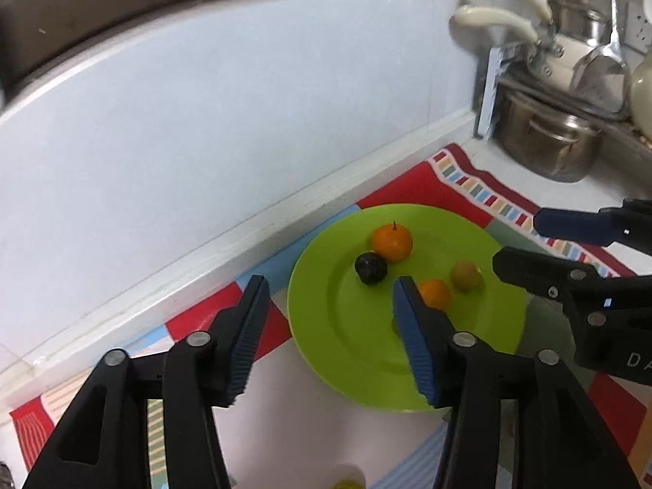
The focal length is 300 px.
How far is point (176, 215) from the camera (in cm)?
22.3
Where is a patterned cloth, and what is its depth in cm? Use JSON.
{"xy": [292, 437], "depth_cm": 17.8}
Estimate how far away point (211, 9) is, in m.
0.166
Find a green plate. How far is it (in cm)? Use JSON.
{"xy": [338, 318], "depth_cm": 25.0}
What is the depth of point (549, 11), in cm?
25.2
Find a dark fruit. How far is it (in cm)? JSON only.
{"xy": [371, 266], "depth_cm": 26.6}
